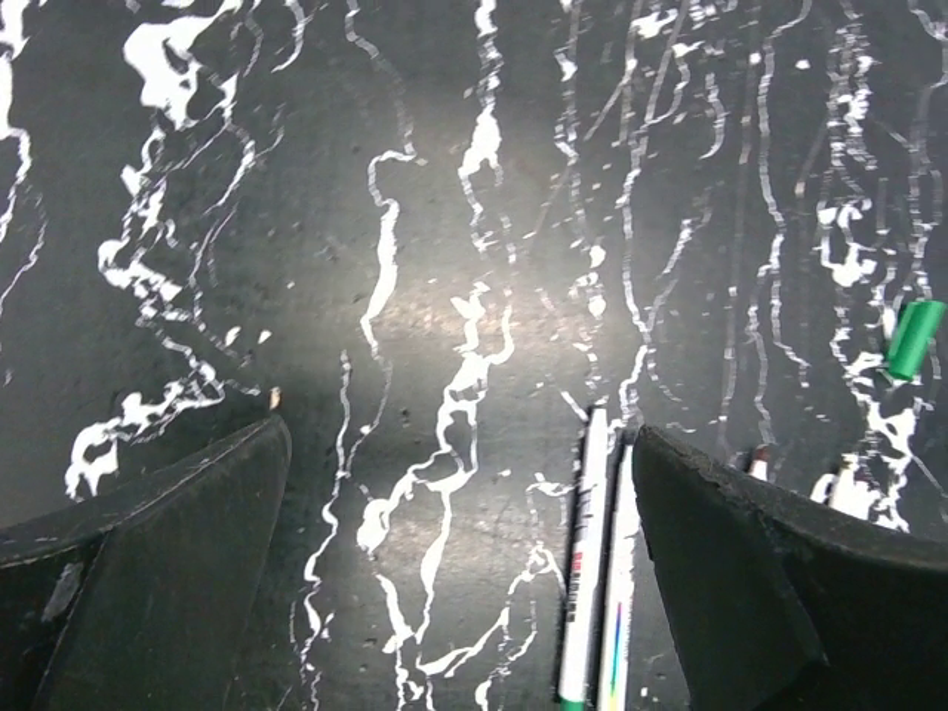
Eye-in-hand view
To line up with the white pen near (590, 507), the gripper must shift right.
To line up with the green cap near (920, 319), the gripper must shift right.
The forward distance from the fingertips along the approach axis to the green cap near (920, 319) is 118mm.
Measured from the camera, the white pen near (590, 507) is 248mm away.
